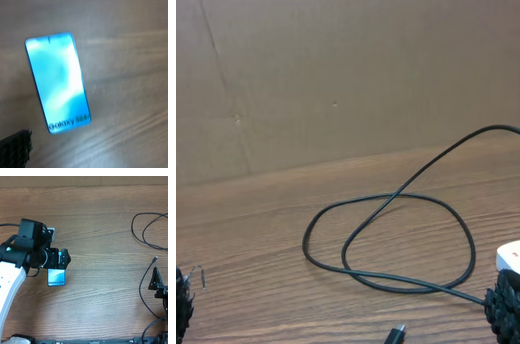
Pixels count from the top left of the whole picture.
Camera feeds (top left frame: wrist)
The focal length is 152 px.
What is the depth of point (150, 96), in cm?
30.6
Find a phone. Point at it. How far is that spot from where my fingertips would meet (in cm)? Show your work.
Where the fingertips would meet: pixel (102, 137), depth ≈ 9.5 cm
Phone: pixel (58, 82), depth ≈ 24.7 cm
Forward = object depth - fingertip depth = 24.7 - 9.5 = 15.2 cm
Right of the fingertips ≈ -7.4 cm
Down from the fingertips ≈ -3.8 cm
Straight-line distance = sqrt(forward^2 + right^2 + down^2) = sqrt(15.2^2 + (-7.4)^2 + (-3.8)^2) = 17.3 cm
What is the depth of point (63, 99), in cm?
25.1
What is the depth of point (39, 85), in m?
0.241
